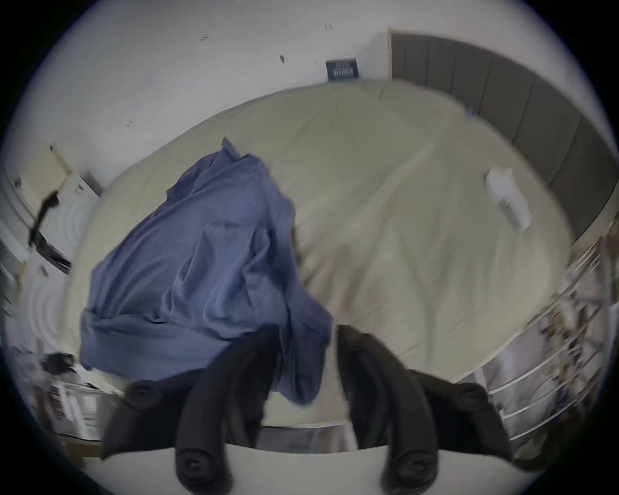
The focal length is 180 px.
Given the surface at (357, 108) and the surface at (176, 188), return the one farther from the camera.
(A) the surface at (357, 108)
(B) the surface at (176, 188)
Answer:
A
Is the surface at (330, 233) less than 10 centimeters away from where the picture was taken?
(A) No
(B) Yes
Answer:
A
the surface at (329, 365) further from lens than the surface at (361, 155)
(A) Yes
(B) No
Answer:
B
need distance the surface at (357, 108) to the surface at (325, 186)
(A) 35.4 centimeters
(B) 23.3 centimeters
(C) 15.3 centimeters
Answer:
A
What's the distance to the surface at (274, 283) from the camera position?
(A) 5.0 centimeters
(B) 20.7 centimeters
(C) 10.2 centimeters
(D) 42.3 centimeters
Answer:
B
